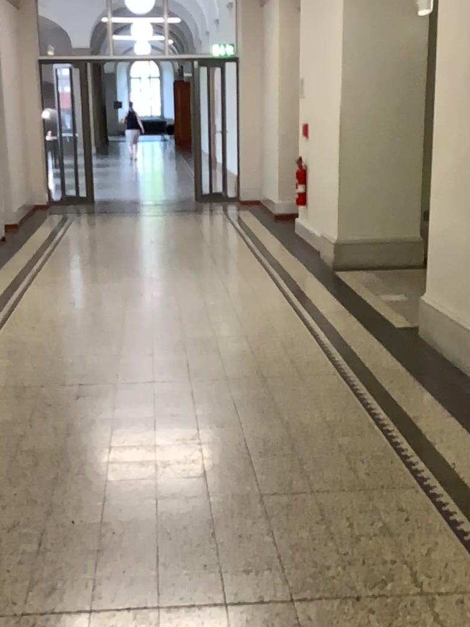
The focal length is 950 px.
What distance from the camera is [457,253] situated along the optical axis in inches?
196

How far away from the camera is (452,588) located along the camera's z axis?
2.93 metres

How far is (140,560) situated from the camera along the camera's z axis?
3.11 metres

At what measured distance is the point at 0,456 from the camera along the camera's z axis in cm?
405

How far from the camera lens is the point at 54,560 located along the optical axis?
311cm

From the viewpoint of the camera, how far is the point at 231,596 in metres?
2.88

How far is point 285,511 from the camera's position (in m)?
3.50

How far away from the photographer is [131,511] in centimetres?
351
